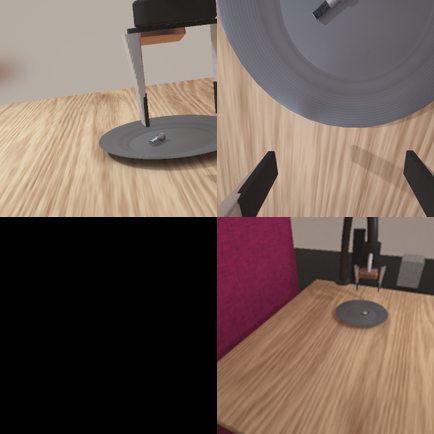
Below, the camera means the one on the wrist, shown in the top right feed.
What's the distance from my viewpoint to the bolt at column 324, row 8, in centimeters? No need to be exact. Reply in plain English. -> Seen from the camera, the bolt at column 324, row 8 lies at a depth of 13 centimeters.
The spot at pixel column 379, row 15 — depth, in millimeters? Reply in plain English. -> Measured from the camera, the spot at pixel column 379, row 15 is 133 millimeters away.
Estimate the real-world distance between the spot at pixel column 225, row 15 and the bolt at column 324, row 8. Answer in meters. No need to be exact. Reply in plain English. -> The vector from the spot at pixel column 225, row 15 to the bolt at column 324, row 8 has a length of 0.08 meters.
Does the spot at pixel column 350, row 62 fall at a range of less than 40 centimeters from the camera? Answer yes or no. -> yes
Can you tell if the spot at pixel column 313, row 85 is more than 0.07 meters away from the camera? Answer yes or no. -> yes
